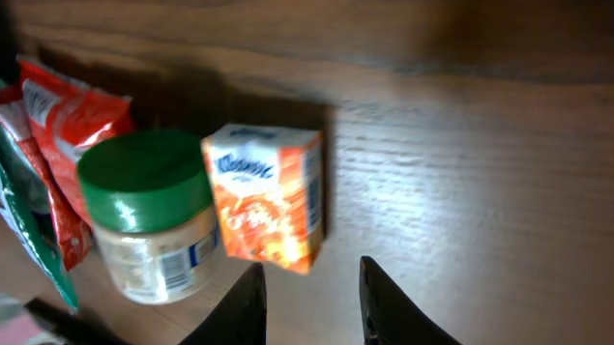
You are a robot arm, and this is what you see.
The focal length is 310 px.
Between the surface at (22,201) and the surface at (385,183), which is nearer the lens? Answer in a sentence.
Comparing how far the surface at (385,183) and the surface at (22,201) are from the camera, the nearer is the surface at (385,183).
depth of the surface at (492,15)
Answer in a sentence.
The surface at (492,15) lies at roughly 10.3 cm from the camera.
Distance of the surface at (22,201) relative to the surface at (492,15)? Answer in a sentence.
In the real scene, the surface at (492,15) and the surface at (22,201) are separated by 33.0 cm, point to point.
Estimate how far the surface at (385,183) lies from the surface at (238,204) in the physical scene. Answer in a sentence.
Going straight from the surface at (238,204) to the surface at (385,183) covers 7.2 cm.
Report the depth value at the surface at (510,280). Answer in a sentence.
The distance from the camera to the surface at (510,280) is 14.6 cm.
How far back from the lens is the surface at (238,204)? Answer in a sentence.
The camera sees the surface at (238,204) at a depth of 15.6 cm.
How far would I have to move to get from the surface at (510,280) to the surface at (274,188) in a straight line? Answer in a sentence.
The vector from the surface at (510,280) to the surface at (274,188) has a length of 11.8 cm.
